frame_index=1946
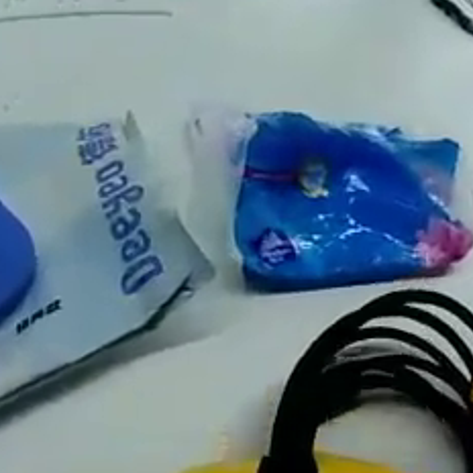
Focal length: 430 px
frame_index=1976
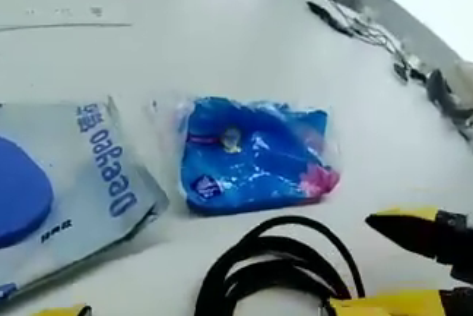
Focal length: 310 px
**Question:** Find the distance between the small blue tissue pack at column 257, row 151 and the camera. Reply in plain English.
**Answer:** 22.3 cm.

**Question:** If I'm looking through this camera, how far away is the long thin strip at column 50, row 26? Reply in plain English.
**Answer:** It's 27.0 cm away.

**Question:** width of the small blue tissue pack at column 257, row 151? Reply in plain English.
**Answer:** I'd say 7.7 cm.

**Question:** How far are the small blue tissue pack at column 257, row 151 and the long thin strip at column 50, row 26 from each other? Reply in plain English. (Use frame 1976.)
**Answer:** That's roughly 24.6 cm.

